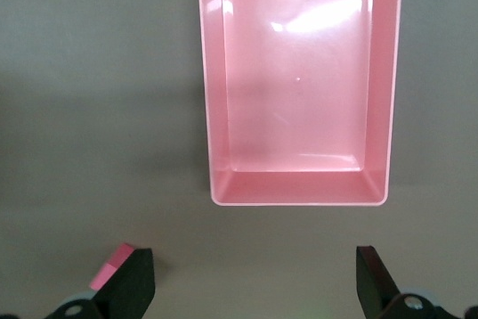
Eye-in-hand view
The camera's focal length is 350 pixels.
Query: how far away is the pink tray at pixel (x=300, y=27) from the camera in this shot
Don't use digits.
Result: fifty-one centimetres
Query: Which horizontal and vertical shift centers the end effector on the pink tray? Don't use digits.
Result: five centimetres to the right, sixteen centimetres up
